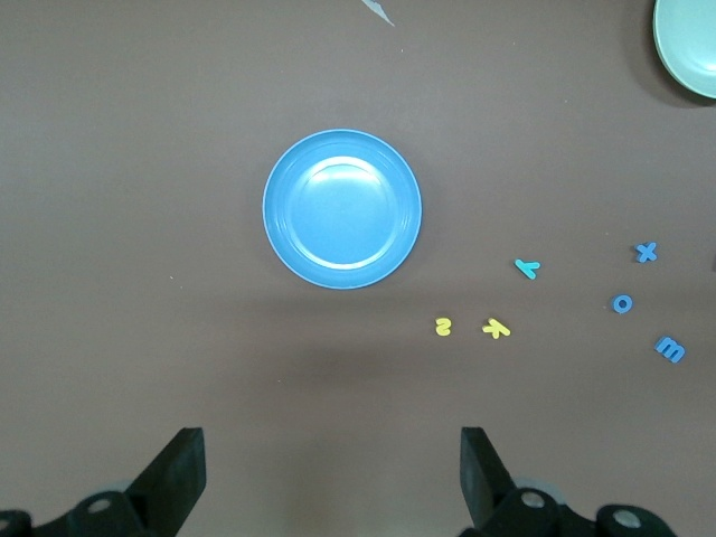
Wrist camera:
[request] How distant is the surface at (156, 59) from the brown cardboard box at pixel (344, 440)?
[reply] This image doesn't seem to have a brown cardboard box in it.
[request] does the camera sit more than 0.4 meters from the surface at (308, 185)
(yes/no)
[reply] yes
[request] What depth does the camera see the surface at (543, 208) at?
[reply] 0.561 meters
